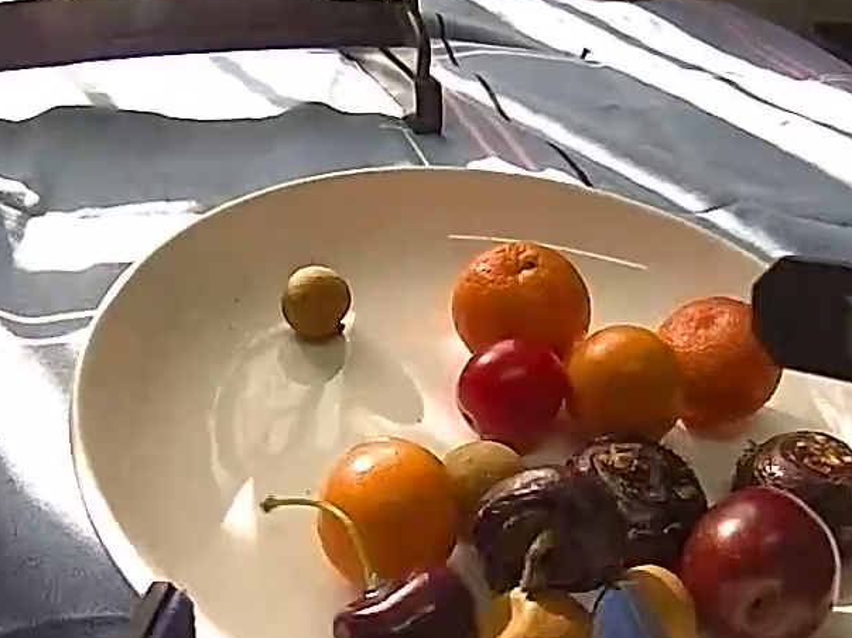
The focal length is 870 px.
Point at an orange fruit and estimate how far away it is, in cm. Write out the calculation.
Location: (515, 292)
Edge pixels: (452, 296), (589, 298)
Size in the image = sqrt((589 - 452)^2 + (298 - 296)^2) = 137 px
Physical size: about 4.4 cm
Depth = focal length * physical size / size in the image = 870 * 4.4 / 137 = 27.9 cm
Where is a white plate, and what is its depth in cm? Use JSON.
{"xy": [201, 407], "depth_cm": 25.3}
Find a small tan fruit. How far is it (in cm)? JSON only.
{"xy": [318, 298], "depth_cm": 28.2}
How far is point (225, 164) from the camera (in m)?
0.416
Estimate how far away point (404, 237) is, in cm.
32.8
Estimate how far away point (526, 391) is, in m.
0.246
